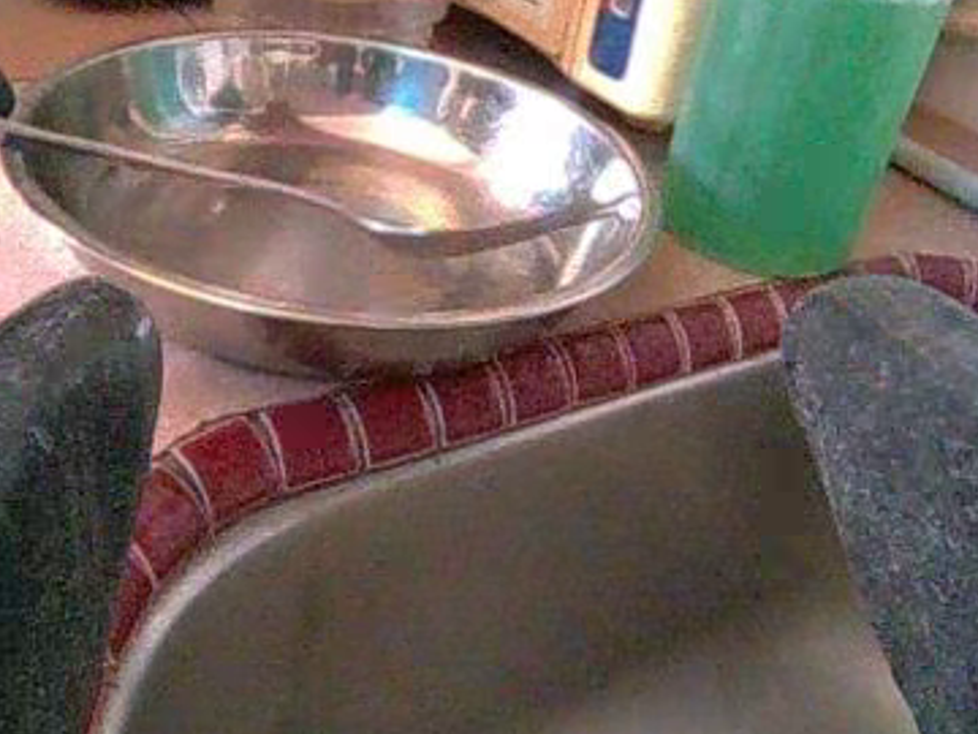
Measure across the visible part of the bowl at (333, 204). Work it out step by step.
Actual size: about 15.1 cm
Edge pixels: (18, 192), (656, 217)
Size in the image = sqrt((656 - 18)^2 + (217 - 192)^2) = 638 px
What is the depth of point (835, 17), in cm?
28.2
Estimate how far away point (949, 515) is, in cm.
7.5
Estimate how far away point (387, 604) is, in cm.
26.6
